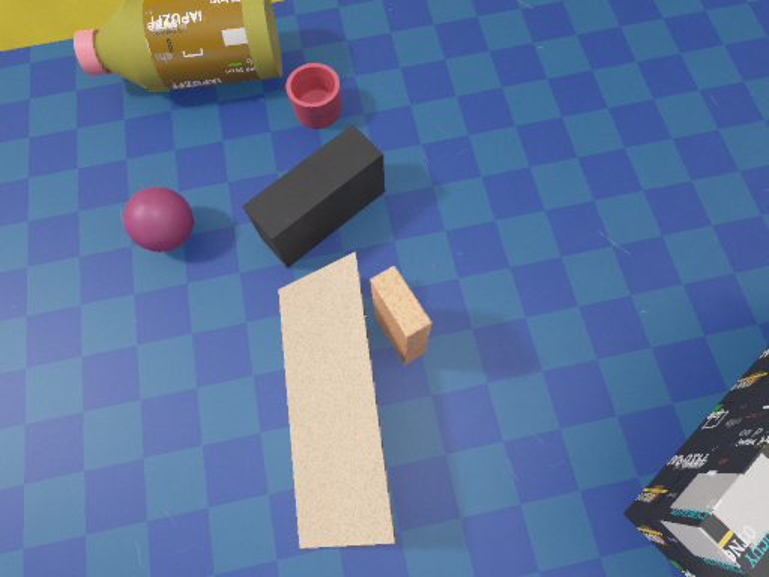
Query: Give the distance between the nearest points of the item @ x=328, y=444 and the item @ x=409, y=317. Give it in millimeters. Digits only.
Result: 6
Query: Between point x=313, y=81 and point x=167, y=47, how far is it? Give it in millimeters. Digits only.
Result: 101
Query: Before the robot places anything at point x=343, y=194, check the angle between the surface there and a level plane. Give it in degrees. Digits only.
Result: 89
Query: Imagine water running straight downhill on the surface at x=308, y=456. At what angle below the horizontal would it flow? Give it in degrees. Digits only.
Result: 39
